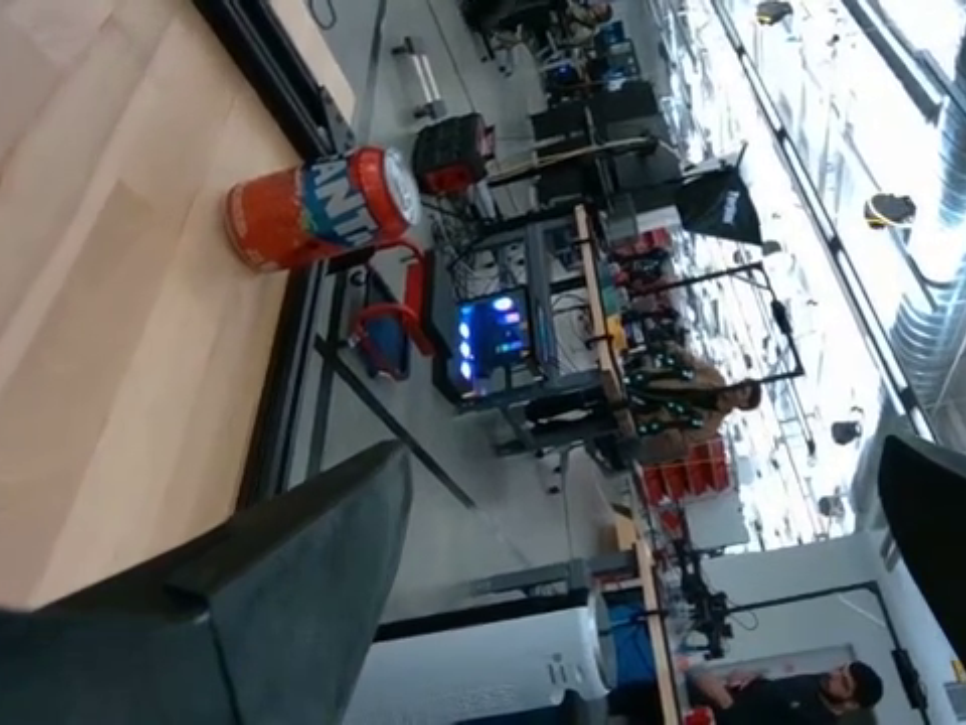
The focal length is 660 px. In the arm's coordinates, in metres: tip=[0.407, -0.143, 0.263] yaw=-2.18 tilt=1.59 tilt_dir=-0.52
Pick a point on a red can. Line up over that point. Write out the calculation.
Red can: at (335, 204)
Spot straight below the gripper: left of the picture
Offset right in the picture ≈ -0.075 m, after correcting for the viewing angle (in raw pixels, the point is right of the landing spot)
Offset up in the picture ≈ 0.352 m
Picture right, in the arm's axes = (cos(yaw), sin(yaw)) = (cos(-2.18), sin(-2.18)) = (-0.572, -0.820)
Picture up, in the arm's axes = (-sin(yaw), cos(yaw)) = (0.820, -0.572)
Move = offset right * picture right + offset up * picture up = -0.075 * (-0.572, -0.820) + 0.352 * (0.820, -0.572) = (0.332, -0.140) m
Goal = tip + move = (0.407, -0.143) + (0.332, -0.140) = (0.739, -0.283) m
Distance to move = sqrt(0.332^2 + (-0.140)^2) = 0.360 m
Lined up to begin with (within 0.02 m)? 0.360 >= 0.02, so no
